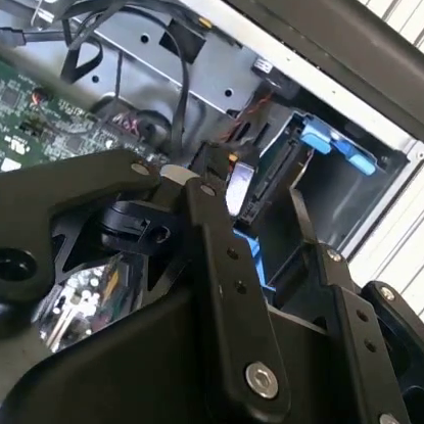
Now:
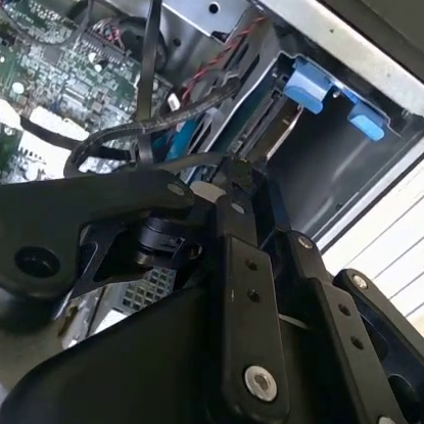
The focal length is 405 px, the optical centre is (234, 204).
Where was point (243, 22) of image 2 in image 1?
[251, 103]
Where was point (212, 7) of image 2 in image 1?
[227, 92]
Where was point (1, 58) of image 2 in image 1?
[27, 148]
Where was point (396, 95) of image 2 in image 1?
[382, 136]
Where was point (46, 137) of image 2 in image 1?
hidden
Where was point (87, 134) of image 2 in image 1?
hidden
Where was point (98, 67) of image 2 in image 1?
hidden
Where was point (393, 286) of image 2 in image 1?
hidden
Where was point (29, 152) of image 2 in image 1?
hidden
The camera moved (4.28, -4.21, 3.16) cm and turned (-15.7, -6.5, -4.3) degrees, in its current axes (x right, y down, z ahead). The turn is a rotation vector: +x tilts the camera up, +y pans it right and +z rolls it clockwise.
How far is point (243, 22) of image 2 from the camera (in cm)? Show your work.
Same point in image 1: (251, 103)
Lens distortion: small
With the camera's turn undone = (251, 103) rotated by (15.7, 6.5, 4.3) degrees = (316, -26)
Parallax in x = 316 − 243 = 73 px
Pixels from centre = 316 − 234 = 82 px
Depth = (focal length × move right − pixels from centre × move ahead) / parallax = (405 × 4.28 − 82 × 3.16) / 73 = (1733.4 − 259.12) / 73 = 1474.28 / 73 = 20.2 cm
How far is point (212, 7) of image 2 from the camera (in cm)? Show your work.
Same point in image 1: (227, 92)
Lens distortion: small
With the camera's turn undone = (227, 92) rotated by (15.7, 6.5, 4.3) degrees = (290, -40)
Parallax in x = 290 − 212 = 78 px
Pixels from centre = 290 − 234 = 56 px
Depth = (focal length × move right − pixels from centre × move ahead) / parallax = (405 × 4.28 − 56 × 3.16) / 78 = (1733.4 − 176.96) / 78 = 1556.44 / 78 = 20.0 cm
